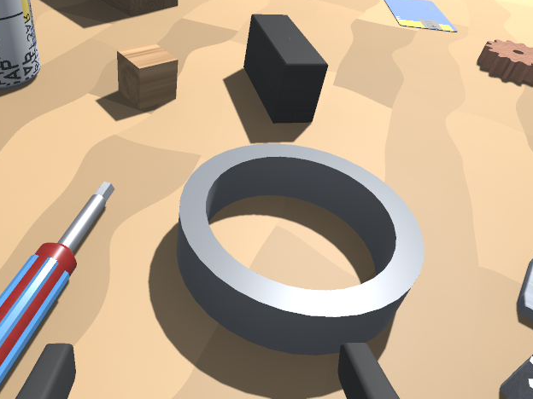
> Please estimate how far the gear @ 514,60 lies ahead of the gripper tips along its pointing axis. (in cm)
27.5 cm.
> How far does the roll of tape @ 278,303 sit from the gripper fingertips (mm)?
49 mm.
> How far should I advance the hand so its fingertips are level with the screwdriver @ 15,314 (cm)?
3.8 cm.
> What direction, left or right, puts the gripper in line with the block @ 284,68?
Right.
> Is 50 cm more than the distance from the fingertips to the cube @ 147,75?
Yes.
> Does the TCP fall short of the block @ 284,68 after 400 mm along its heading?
No.
